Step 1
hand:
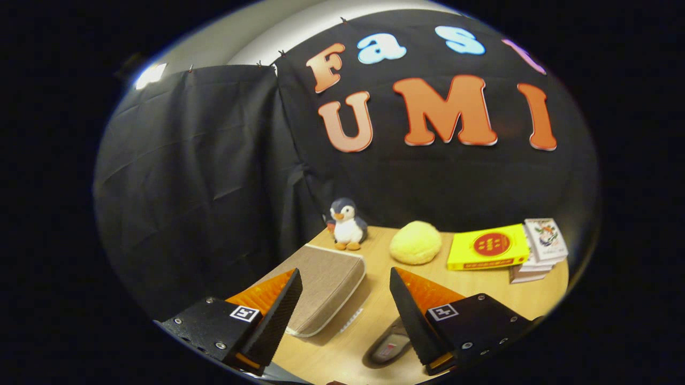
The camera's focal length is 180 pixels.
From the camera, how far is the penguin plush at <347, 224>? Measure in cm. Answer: 68 cm
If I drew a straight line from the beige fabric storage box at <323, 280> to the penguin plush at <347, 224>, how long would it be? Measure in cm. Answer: 36 cm
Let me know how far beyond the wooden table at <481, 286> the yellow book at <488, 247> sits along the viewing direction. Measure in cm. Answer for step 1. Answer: 7 cm
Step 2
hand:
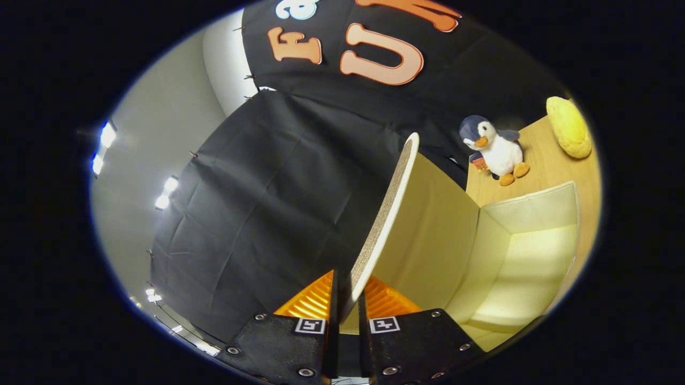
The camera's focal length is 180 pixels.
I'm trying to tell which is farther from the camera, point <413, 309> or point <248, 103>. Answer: Point <248, 103>
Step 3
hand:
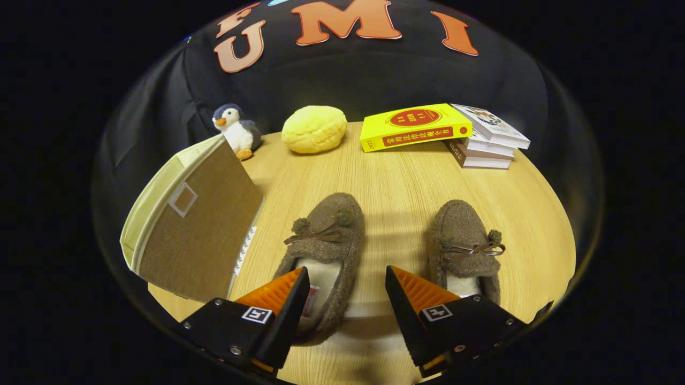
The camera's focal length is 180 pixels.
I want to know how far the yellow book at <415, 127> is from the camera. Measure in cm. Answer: 34 cm
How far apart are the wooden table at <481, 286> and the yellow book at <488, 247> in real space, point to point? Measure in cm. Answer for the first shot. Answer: 15 cm
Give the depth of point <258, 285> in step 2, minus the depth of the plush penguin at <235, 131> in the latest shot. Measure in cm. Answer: 21 cm
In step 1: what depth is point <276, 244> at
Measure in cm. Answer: 99 cm
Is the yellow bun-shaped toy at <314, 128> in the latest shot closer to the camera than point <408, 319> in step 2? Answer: No
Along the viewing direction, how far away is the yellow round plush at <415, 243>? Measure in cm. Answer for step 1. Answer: 50 cm
